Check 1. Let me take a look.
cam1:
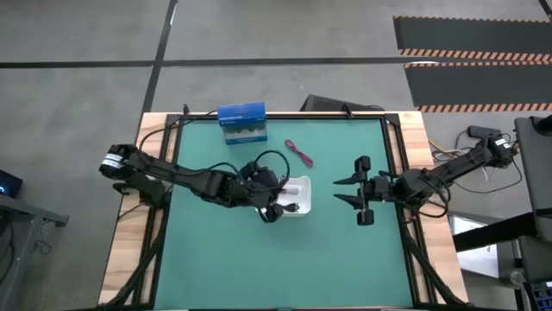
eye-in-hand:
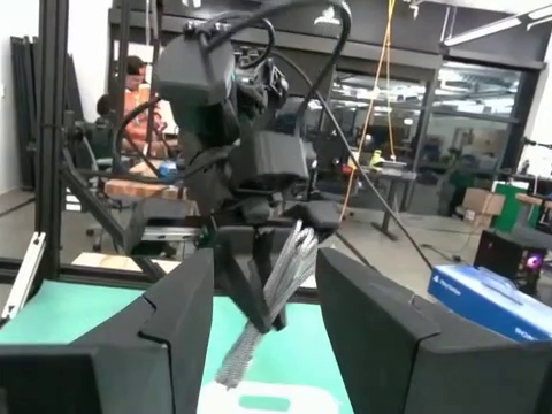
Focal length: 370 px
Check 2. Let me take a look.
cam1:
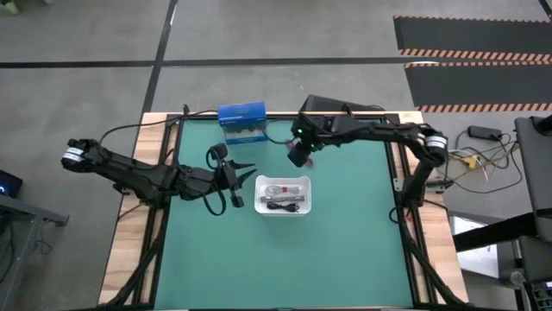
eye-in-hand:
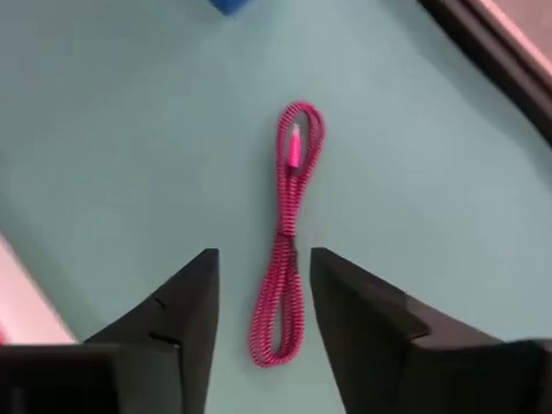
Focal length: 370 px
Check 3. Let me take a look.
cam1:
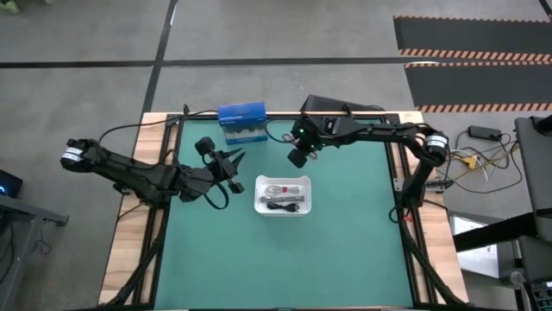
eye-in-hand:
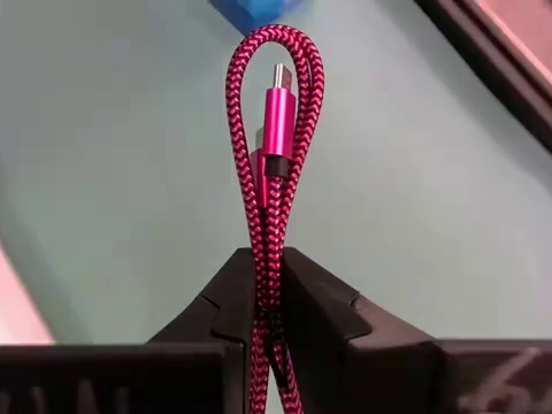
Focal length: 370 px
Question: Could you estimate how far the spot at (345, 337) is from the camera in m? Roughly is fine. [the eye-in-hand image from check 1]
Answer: Around 0.1 m.

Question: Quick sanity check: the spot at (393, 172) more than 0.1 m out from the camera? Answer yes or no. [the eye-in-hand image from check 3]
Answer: yes

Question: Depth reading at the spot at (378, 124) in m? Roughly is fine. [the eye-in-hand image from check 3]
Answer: I'd estimate 0.2 m.

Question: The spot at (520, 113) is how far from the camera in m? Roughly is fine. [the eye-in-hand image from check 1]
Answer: I'd estimate 5.1 m.

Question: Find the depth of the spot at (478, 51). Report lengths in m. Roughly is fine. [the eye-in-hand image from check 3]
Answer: Approximately 0.2 m.

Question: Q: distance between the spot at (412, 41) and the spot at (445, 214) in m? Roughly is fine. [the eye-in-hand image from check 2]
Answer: It comes to 0.1 m.

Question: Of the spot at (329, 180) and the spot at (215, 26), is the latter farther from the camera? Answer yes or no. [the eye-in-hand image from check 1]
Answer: no

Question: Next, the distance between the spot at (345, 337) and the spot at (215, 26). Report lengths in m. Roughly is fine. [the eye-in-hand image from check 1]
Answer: About 0.3 m, straight-line.

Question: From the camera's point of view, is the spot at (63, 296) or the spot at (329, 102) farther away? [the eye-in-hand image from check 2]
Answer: I'd go with the spot at (329, 102).

